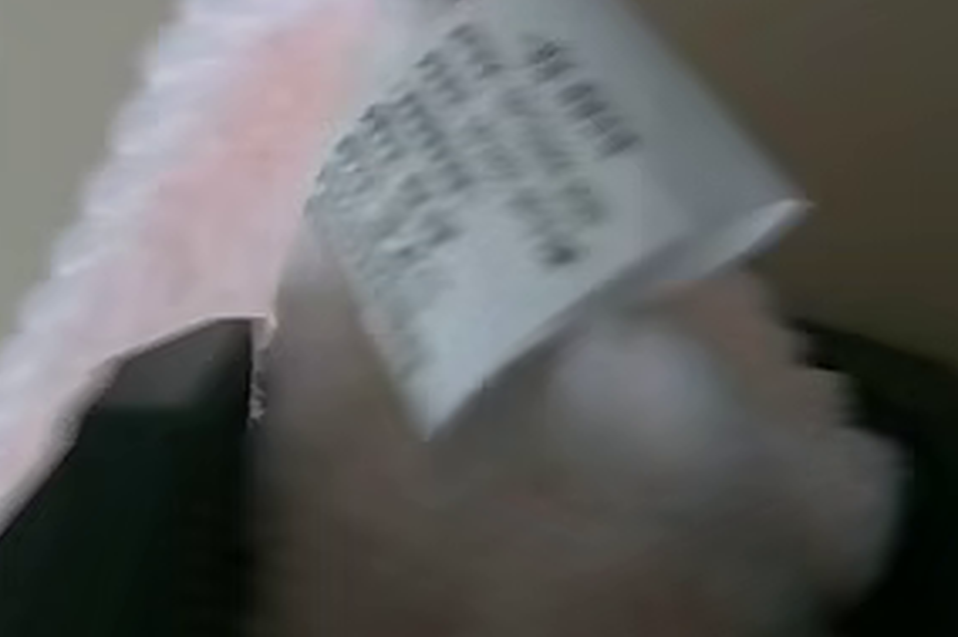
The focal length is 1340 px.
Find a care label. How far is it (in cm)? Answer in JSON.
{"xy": [554, 176], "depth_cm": 7.3}
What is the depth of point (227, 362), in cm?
8.5
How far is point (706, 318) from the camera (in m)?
0.076
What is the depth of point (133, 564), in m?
0.068
